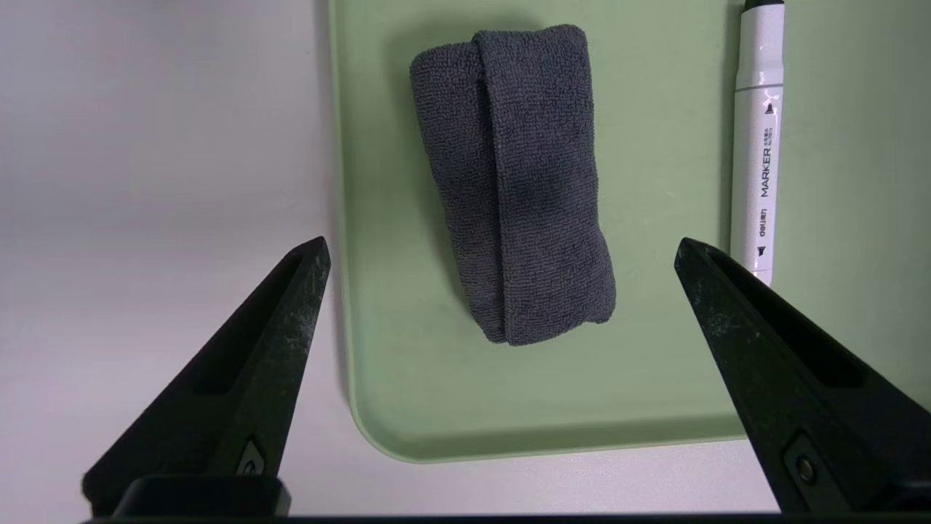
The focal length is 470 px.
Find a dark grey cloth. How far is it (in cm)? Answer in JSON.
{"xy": [502, 86], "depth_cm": 15.4}
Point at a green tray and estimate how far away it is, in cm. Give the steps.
Location: (457, 397)
Endpoints: (341, 231), (727, 229)
Apparent size = √((727 - 341)² + (231 - 229)²) = 386 px
Physical size ≈ 18.0 cm
Distance from the camera = focal length · physical size / apparent size = 470 · 18.0 / 386 = 21.9 cm
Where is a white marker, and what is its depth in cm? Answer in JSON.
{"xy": [758, 95], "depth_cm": 19.7}
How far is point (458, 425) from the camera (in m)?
0.229
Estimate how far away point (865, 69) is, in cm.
21.6
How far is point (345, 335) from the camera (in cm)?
21.1
